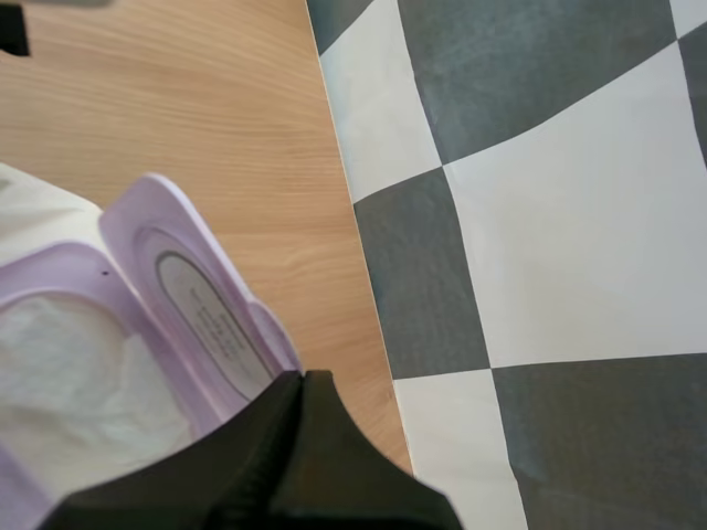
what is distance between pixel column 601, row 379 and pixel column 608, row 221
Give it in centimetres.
8.8 cm

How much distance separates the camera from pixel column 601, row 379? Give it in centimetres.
23.6 cm

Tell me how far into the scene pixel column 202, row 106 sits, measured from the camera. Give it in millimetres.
281 mm

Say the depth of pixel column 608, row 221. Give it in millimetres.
234 mm

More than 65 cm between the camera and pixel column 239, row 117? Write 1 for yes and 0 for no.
0

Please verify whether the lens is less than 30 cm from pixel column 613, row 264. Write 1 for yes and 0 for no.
1

